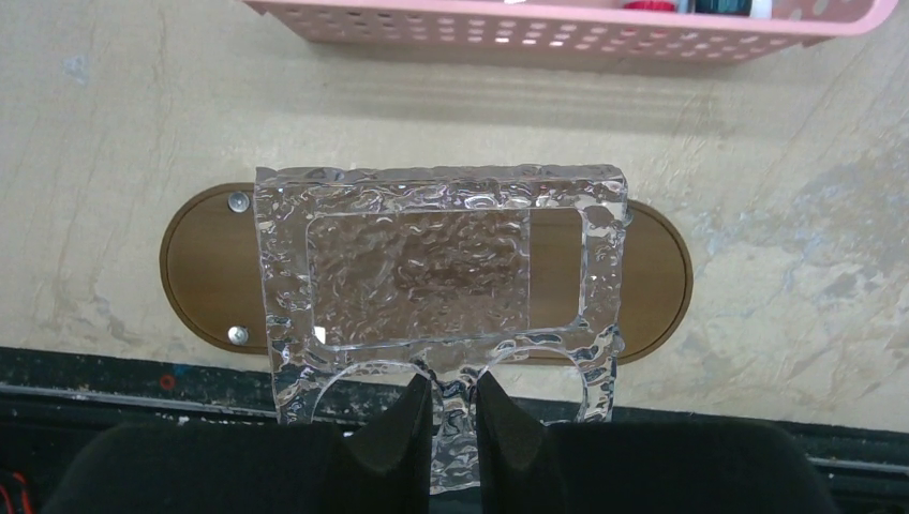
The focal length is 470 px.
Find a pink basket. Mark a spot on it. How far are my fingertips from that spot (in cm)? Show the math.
Where the fingertips would meet: pixel (455, 377), depth ≈ 14.6 cm
Pink basket: pixel (579, 26), depth ≈ 21.1 cm
Ahead = object depth − fingertip depth = 21.1 − 14.6 = 6.5 cm
Right of the fingertips ≈ 5.5 cm
Down from the fingertips ≈ -14.4 cm
Distance = √(ahead² + right² + down²) = √(6.5² + 5.5² + (-14.4)²) = 16.7 cm
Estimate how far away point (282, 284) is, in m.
0.119
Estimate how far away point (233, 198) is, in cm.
26.1
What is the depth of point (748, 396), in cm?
31.0
